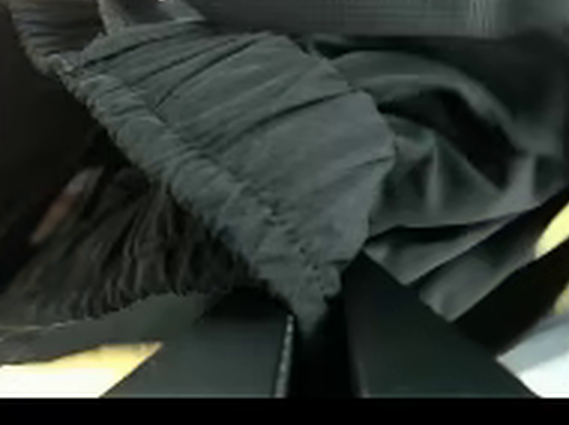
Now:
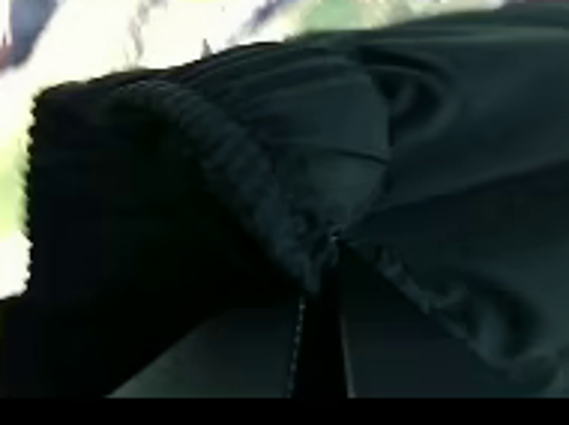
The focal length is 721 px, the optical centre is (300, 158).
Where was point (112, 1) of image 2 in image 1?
out of view
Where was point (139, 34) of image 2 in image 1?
out of view
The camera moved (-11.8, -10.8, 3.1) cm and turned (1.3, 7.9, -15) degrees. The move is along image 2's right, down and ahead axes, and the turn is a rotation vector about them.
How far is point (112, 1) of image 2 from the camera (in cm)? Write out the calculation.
In image 1: out of view, so can't triangulate
Estimated depth ≈ 29.0 cm
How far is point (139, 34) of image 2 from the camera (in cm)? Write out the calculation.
In image 1: out of view, so can't triangulate
Estimated depth ≈ 29.9 cm
